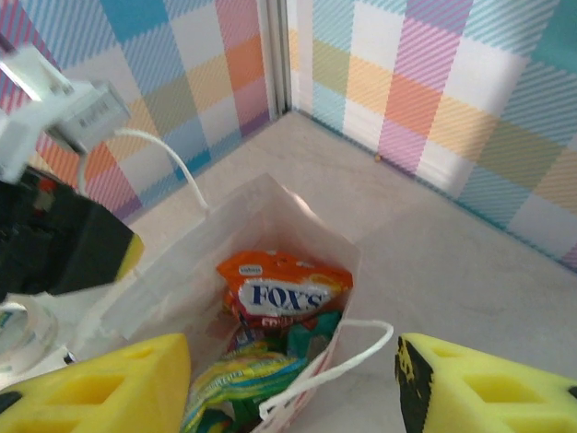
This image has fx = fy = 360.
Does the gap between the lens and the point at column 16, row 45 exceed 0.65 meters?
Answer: no
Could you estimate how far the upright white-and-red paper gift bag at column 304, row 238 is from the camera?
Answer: 0.357 meters
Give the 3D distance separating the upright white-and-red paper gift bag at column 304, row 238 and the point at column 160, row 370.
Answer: 0.285 meters
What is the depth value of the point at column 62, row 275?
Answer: 0.204 meters
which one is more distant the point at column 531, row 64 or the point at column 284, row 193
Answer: the point at column 531, row 64
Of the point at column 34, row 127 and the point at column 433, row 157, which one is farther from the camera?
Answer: the point at column 433, row 157
